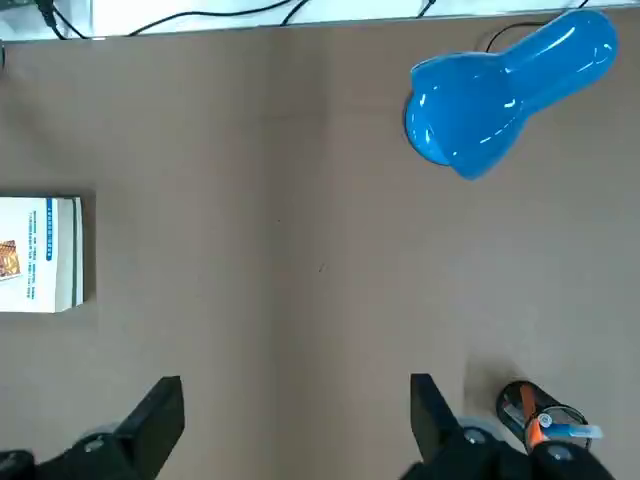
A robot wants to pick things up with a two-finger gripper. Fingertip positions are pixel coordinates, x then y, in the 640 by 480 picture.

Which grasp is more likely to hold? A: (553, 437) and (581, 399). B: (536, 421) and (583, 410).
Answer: A

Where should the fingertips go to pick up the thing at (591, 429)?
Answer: [[554, 436], [556, 392]]

